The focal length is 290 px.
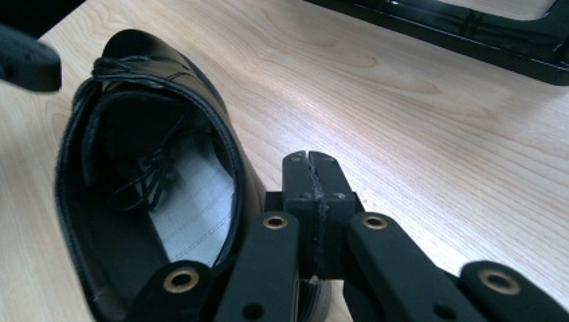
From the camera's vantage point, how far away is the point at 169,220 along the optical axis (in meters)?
0.191

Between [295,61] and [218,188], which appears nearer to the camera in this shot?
[218,188]

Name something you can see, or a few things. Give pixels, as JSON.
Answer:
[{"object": "laces", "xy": [148, 169]}]

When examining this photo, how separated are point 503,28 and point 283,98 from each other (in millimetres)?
155

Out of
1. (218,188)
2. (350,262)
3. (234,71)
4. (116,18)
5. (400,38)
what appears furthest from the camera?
(116,18)

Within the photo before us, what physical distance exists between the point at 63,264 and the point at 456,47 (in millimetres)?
332

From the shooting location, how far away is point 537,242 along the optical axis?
14.4cm

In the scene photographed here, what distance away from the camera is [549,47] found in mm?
175

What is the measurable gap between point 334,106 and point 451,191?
0.095 m

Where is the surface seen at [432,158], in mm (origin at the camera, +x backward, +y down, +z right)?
(-177, -2, 91)

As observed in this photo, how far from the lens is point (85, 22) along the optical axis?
38.8cm

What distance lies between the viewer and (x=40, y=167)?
11.03 inches

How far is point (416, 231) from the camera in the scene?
162mm

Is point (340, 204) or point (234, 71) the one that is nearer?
point (340, 204)

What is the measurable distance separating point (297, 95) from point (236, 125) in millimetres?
53

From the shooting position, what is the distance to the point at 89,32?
1.218ft

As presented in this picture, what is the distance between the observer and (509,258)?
5.68 inches

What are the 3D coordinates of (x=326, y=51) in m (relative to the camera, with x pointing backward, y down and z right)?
(-0.240, -0.091, 0.036)
